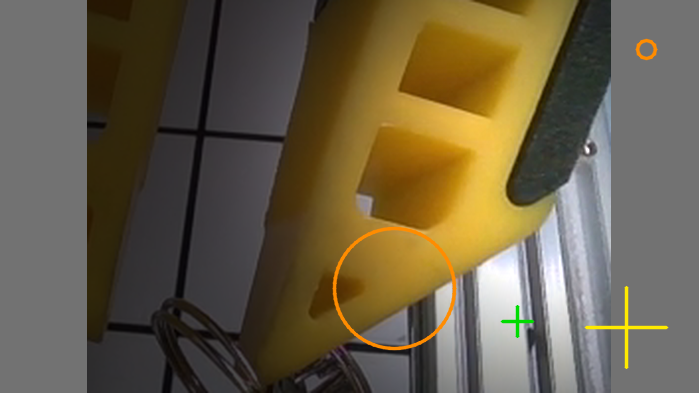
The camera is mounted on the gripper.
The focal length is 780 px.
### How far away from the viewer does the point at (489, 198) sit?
The point at (489, 198) is at a depth of 8.7 cm.

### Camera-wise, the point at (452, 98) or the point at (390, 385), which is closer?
Between the point at (390, 385) and the point at (452, 98), the nearer to the camera turns out to be the point at (452, 98).

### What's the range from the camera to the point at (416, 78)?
The point at (416, 78) has a depth from the camera of 9.4 cm.

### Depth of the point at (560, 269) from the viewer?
In this image, the depth of the point at (560, 269) is roughly 36.4 cm.

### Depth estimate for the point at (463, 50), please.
The depth at the point at (463, 50) is 8.6 cm.

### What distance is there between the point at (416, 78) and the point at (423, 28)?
Measured point to point, the point at (416, 78) and the point at (423, 28) are 1.2 cm apart.

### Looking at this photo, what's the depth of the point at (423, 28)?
Measured from the camera, the point at (423, 28) is 8.3 cm away.

